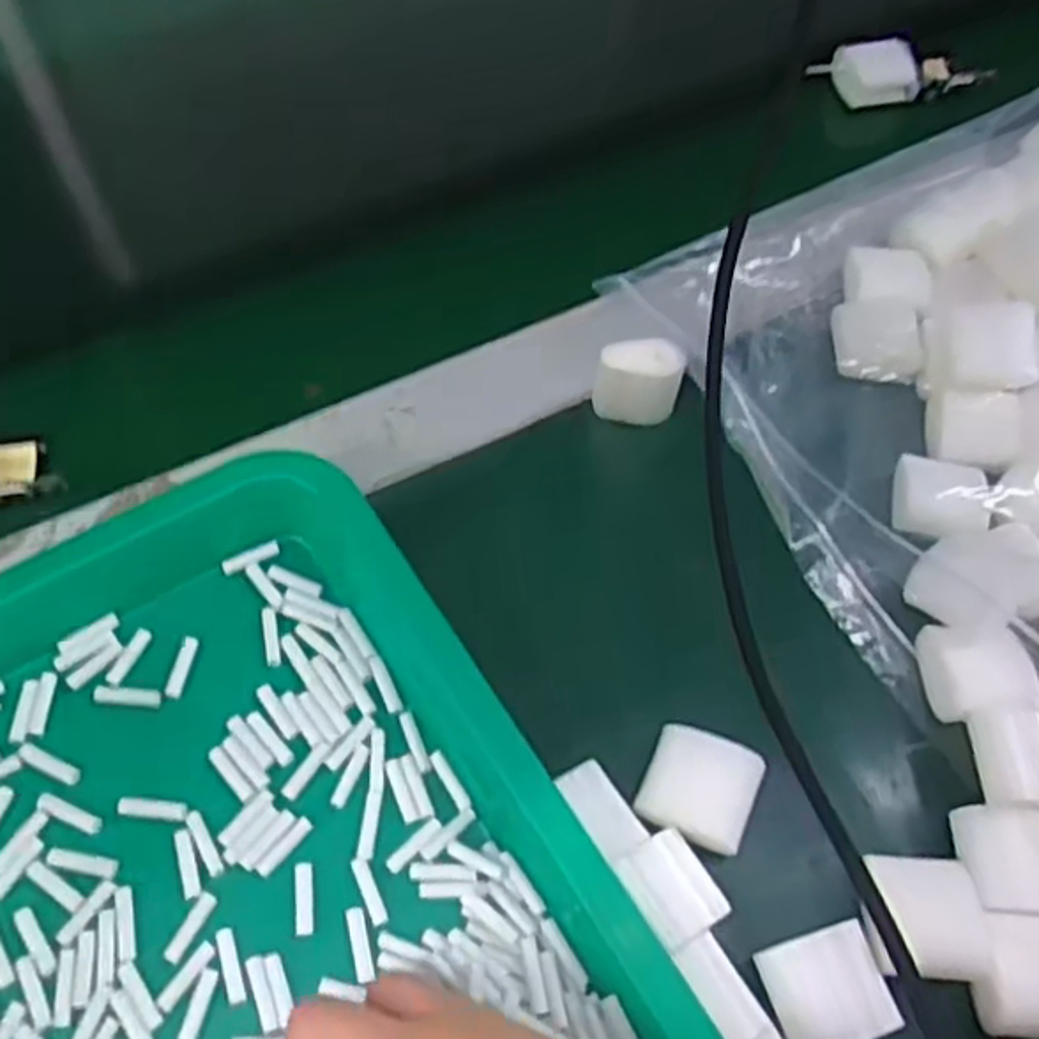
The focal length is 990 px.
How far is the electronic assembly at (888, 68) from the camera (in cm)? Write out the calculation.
Endpoints: (805, 69), (994, 74)
True size ≈ 10.7 cm
Size in the image = √((994 − 805)² + (74 − 69)²) = 189 px
Distance = focal length × true size / size in the image = 990 × 10.7 / 189 = 56.0 cm
